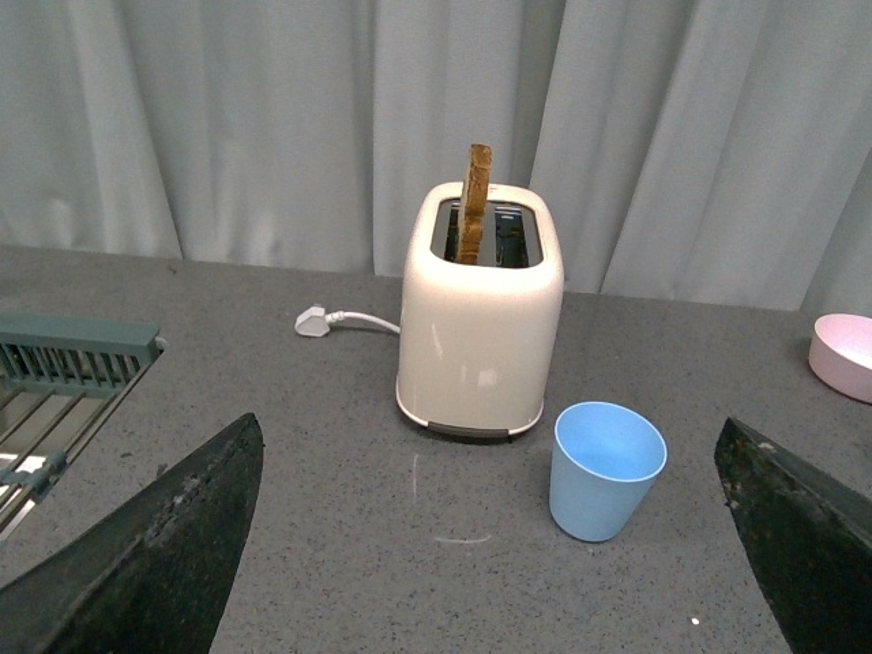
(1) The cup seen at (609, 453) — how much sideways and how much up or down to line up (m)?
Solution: 0.129 m right / 0.226 m down.
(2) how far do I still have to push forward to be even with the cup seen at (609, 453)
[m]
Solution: Approximately 0.247 m.
